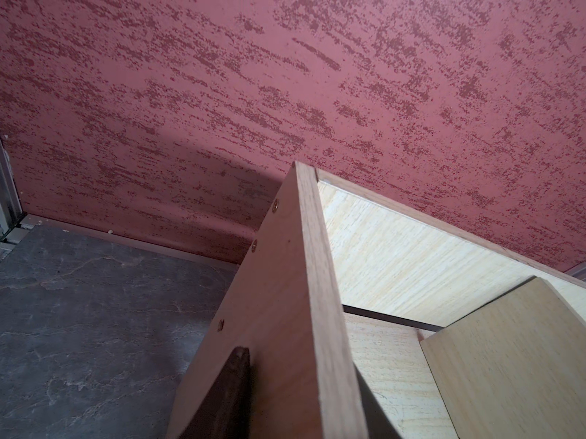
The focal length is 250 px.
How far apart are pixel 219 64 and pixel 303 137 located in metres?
0.138

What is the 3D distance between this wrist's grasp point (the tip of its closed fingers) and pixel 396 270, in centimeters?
10.7

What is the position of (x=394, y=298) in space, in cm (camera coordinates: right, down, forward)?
(8.0, 5.8, 19.5)

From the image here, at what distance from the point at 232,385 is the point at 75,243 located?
1.527 ft

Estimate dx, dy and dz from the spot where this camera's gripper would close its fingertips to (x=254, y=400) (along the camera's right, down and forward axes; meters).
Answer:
(-0.011, 0.004, -0.017)

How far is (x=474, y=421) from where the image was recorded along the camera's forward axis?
193mm

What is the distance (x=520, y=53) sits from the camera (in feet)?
1.005

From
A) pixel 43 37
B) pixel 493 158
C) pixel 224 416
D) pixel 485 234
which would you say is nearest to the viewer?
pixel 224 416

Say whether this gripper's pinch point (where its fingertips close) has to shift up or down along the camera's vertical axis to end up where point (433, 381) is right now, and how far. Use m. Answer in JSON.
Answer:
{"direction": "down", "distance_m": 0.090}

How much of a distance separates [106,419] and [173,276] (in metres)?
0.195

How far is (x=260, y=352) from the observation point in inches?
3.37

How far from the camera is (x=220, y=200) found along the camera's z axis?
0.426 metres

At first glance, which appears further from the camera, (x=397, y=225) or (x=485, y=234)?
(x=485, y=234)

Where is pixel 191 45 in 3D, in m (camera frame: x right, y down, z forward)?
(-0.116, -0.186, 0.278)

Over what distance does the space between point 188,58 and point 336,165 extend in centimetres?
24.1

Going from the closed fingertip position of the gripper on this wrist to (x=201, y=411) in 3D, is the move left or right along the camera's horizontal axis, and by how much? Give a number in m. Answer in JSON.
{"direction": "left", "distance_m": 0.023}

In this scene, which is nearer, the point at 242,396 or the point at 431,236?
the point at 242,396

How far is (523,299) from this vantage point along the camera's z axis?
187 mm

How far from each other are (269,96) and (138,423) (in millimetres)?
412

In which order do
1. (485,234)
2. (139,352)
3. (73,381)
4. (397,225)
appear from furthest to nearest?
(485,234), (139,352), (73,381), (397,225)

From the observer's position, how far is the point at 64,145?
0.343 m

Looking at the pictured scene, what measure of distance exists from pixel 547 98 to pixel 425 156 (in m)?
0.165

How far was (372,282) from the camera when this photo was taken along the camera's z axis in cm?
18.0

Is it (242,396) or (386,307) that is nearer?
(242,396)

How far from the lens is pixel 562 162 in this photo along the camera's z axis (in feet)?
1.391

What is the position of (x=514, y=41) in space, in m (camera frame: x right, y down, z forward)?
(0.264, -0.200, 0.296)

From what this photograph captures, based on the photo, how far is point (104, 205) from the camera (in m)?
0.415
